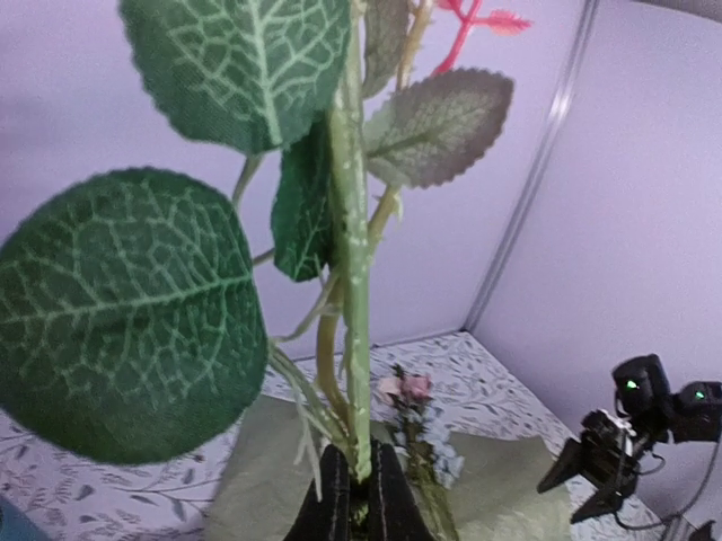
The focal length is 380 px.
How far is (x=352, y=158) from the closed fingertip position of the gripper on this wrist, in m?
0.076

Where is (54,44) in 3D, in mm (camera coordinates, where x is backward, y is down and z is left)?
(-285, -246, 336)

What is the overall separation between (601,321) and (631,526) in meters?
0.441

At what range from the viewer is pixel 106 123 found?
36.7 centimetres

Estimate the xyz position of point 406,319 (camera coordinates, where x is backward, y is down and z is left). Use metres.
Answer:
(-0.824, 0.117, -0.106)

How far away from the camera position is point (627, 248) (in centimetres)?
66.8

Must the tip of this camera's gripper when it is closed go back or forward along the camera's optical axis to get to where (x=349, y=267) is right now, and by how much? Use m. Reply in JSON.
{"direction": "back", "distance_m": 0.018}

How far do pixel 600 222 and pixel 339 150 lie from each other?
2.780 ft

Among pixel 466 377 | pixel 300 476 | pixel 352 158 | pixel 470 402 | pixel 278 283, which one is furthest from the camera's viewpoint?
pixel 466 377

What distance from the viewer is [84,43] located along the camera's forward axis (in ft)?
0.998

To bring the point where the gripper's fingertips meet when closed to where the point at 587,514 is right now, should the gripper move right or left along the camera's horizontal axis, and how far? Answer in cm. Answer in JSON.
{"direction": "right", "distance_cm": 27.1}

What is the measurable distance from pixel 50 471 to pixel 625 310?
1.045m

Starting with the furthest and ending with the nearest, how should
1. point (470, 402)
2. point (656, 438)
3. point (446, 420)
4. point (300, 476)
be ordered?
1. point (470, 402)
2. point (446, 420)
3. point (300, 476)
4. point (656, 438)

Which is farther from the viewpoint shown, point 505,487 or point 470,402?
point 470,402

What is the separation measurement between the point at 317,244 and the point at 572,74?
909 mm

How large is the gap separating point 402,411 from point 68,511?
55.6 centimetres

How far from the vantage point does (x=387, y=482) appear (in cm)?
7.2

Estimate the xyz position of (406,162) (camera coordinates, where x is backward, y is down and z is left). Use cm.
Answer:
(-8.2, -2.3, -1.1)

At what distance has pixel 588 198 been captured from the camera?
0.746 m

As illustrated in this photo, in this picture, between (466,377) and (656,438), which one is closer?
(656,438)

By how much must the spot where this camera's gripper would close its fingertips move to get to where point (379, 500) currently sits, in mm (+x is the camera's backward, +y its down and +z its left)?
(26, -4, -4)

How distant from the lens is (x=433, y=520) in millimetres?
467

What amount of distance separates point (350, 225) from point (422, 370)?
0.762 metres

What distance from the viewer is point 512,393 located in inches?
30.79

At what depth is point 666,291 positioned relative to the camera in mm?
592

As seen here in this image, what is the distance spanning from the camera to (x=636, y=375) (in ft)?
1.303

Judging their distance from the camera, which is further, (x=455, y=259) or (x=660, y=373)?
(x=455, y=259)
